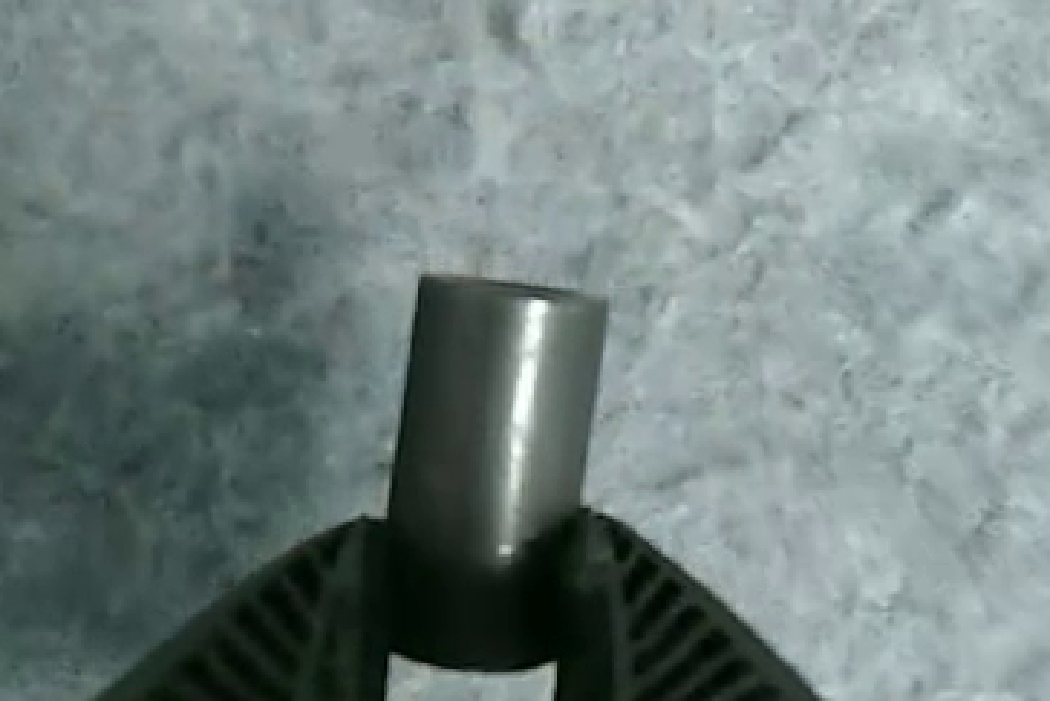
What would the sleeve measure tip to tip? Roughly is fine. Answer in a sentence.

I'd put the sleeve at 4 centimetres.

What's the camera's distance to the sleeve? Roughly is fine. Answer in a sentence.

The sleeve sits about 12 centimetres away.

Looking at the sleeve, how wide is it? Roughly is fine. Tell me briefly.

Just about 2 centimetres.

